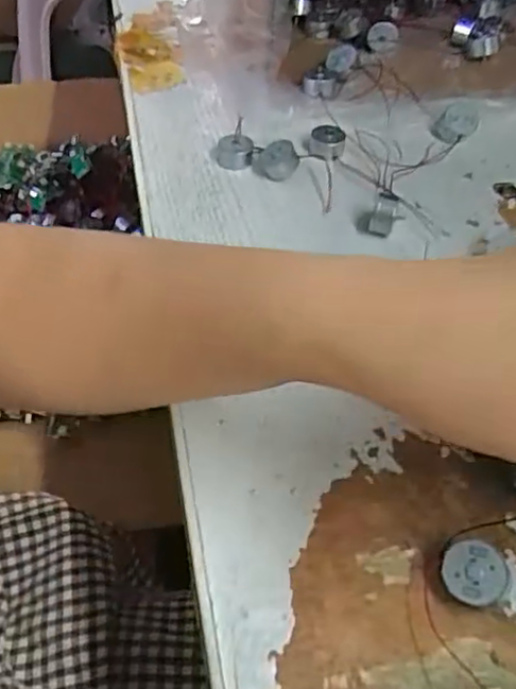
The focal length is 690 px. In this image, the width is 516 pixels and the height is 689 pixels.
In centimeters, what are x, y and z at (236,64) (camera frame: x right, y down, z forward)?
(-1.6, -19.2, 46.3)

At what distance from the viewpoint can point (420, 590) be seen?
0.29 meters

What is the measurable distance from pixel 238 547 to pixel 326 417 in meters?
0.08

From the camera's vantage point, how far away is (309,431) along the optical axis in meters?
0.34

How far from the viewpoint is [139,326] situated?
266 millimetres

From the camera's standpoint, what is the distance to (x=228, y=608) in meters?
0.28

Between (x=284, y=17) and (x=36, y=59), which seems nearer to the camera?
(x=284, y=17)

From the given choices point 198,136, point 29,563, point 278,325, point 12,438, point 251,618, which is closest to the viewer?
point 278,325

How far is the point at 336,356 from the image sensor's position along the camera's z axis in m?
0.22

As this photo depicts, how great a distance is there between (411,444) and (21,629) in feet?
0.82

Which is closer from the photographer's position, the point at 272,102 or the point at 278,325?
the point at 278,325

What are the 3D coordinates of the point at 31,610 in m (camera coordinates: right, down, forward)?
(-0.135, 0.157, 0.409)

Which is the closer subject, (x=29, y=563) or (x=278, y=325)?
(x=278, y=325)

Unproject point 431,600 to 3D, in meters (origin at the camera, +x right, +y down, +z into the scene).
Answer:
(0.067, 0.101, 0.292)

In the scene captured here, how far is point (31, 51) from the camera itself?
1642 mm

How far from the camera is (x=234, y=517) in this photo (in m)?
0.30

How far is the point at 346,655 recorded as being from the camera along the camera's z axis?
276 mm

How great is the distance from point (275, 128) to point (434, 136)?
0.11 meters

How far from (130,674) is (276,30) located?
16.37 inches

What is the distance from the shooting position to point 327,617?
0.28 meters

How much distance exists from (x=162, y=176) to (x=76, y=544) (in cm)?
24.6

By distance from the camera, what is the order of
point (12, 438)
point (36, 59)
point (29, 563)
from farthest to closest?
point (36, 59) → point (12, 438) → point (29, 563)

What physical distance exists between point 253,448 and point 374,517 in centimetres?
6.0
